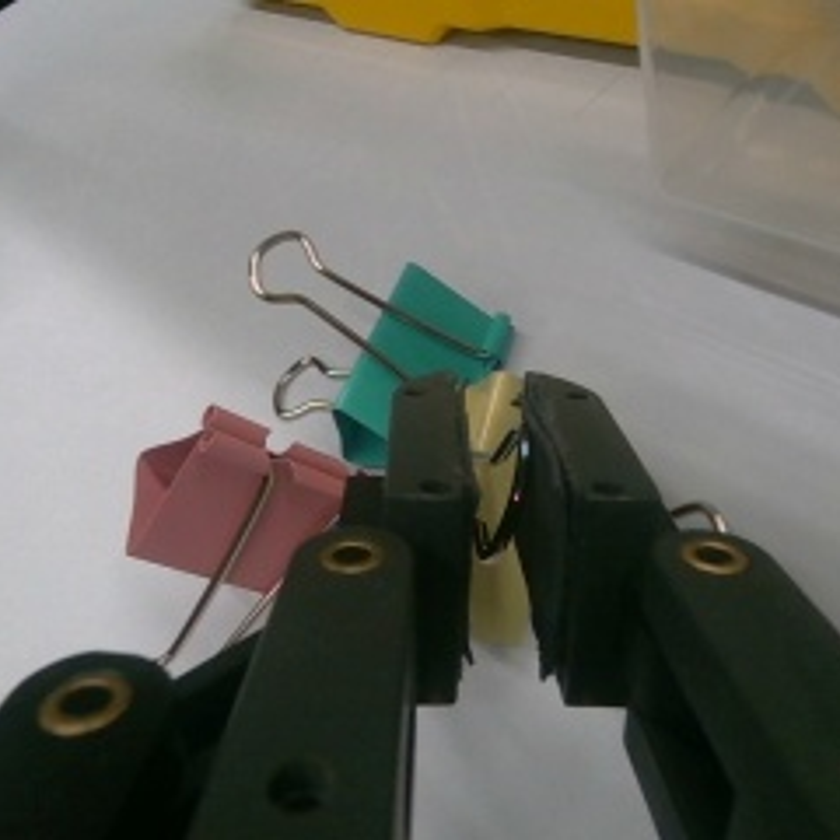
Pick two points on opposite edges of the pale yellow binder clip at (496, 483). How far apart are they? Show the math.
Real span: about 4.2 cm
Endpoints: (494, 372), (499, 642)
Span in pixels = sqrt((499 - 494)^2 + (642 - 372)^2) = 270 px
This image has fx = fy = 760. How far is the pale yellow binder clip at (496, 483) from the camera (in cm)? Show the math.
Depth = focal length * real span / span in pixels = 760 * 4.2 / 270 = 11.8 cm
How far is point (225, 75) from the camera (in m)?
0.301
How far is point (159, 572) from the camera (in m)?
0.161
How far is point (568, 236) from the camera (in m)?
0.191
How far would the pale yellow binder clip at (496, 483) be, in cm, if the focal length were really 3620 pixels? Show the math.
Depth = focal length * real span / span in pixels = 3620 * 4.2 / 270 = 56.3 cm
